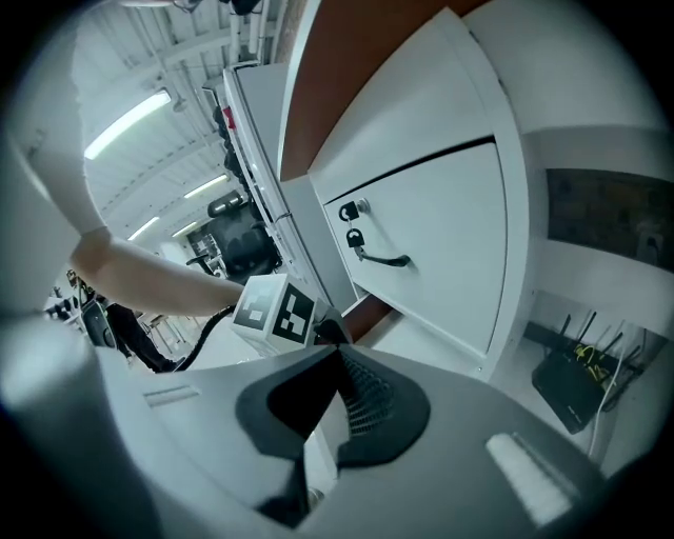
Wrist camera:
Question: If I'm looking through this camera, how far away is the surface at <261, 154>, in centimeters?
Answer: Around 53.5 centimeters

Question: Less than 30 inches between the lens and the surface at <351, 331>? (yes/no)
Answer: Yes

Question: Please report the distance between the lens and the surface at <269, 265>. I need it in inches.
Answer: Around 51.9 inches

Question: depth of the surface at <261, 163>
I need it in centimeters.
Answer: Around 54.4 centimeters

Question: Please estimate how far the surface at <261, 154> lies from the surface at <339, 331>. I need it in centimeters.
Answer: Around 71.8 centimeters

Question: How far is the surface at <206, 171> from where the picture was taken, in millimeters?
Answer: Around 2796 millimeters

